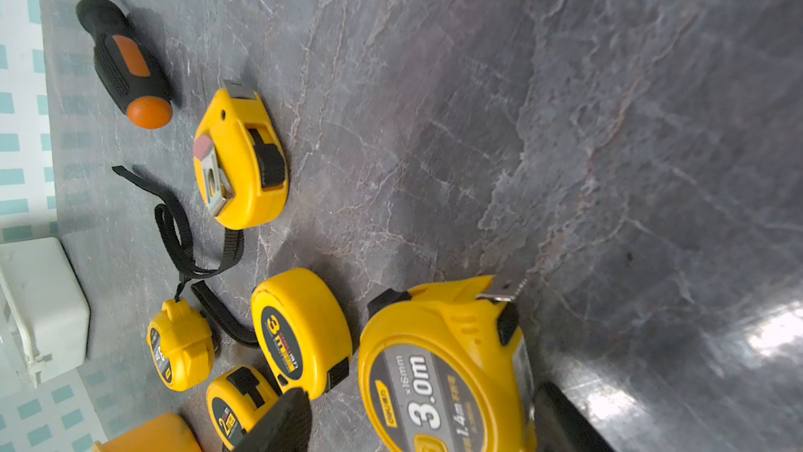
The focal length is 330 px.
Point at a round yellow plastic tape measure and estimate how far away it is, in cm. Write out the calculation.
Position in the image: (300, 324)
Edges: (276, 276), (329, 388)
Span in pixels = √((329 − 276)² + (388 − 276)²) = 124 px
Physical span ≈ 5.2 cm
Distance from the camera = focal length × physical span / span in pixels = 330 × 5.2 / 124 = 13.8 cm
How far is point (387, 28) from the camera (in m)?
0.117
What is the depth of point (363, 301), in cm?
15.3
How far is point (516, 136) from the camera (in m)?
0.099
